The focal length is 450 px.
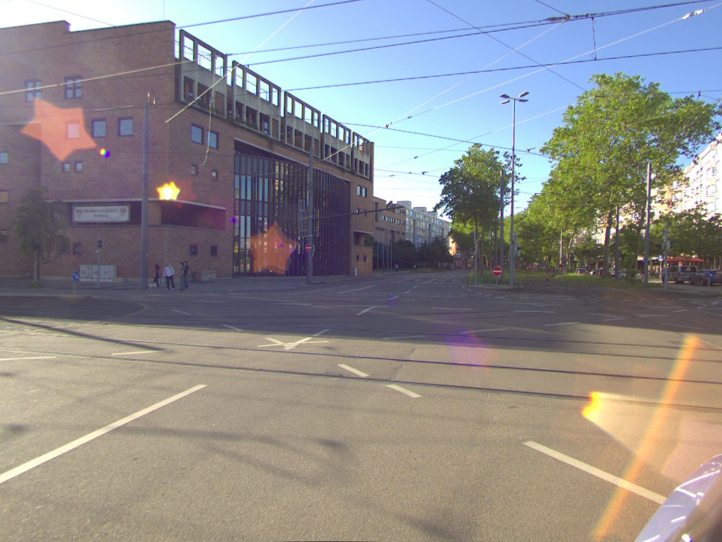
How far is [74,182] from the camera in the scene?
35.8 metres

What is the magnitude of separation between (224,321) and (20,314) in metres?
5.78

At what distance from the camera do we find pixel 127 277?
35.1m

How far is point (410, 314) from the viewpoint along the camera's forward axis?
13816 mm

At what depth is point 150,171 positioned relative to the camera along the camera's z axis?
34.6 metres

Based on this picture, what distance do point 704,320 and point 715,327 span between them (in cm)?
212

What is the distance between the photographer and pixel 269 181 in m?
44.1

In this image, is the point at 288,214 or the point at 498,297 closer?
the point at 498,297

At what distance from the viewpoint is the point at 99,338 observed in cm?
838

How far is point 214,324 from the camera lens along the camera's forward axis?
422 inches

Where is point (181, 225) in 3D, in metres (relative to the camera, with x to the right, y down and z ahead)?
(-14.76, -3.61, 35.81)

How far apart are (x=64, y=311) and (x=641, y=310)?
1878 cm

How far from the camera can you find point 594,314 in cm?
1488

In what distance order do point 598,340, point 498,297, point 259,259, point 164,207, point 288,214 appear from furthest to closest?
point 259,259 → point 288,214 → point 164,207 → point 498,297 → point 598,340

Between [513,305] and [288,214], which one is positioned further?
[288,214]

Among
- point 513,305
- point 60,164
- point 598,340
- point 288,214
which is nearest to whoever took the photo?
point 598,340

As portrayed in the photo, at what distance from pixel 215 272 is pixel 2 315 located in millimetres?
28350

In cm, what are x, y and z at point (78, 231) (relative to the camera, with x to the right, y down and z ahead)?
(-2359, -316, 3576)

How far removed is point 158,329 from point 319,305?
6.73 meters

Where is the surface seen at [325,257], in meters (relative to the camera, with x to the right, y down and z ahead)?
(-4.14, -1.54, 50.87)

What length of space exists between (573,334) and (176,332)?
864 centimetres

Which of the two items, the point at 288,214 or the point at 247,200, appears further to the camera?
the point at 288,214

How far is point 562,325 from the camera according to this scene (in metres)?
11.7
